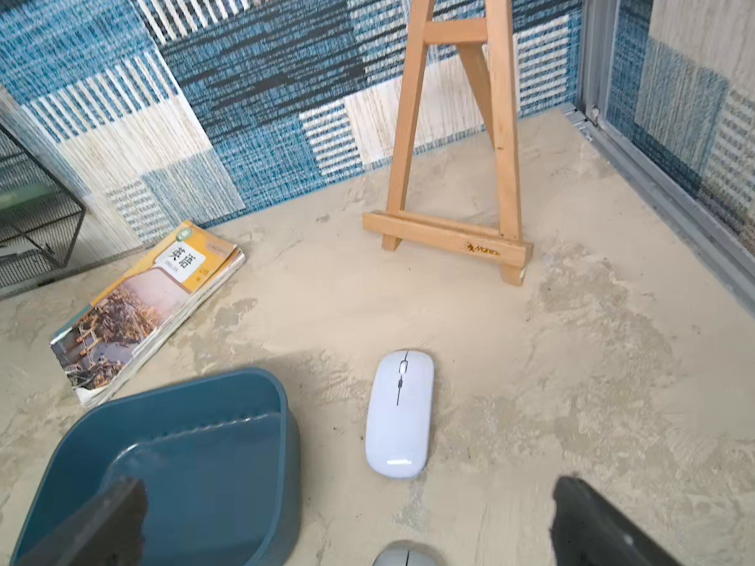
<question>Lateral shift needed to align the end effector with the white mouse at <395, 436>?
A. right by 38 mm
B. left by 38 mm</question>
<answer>A. right by 38 mm</answer>
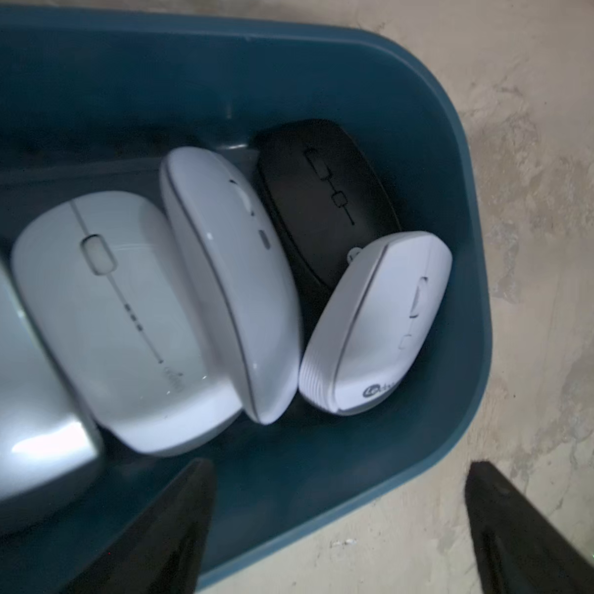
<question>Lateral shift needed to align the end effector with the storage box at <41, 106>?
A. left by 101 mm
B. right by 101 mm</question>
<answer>A. left by 101 mm</answer>
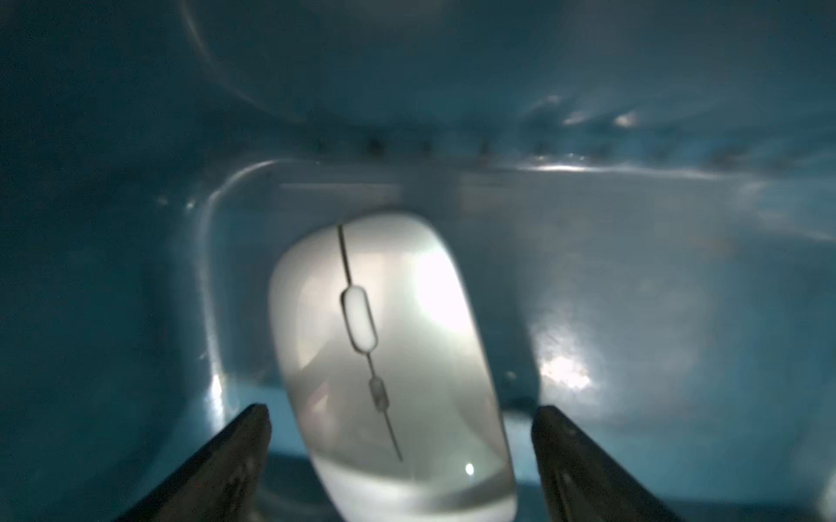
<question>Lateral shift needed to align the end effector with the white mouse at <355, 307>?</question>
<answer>left by 15 mm</answer>
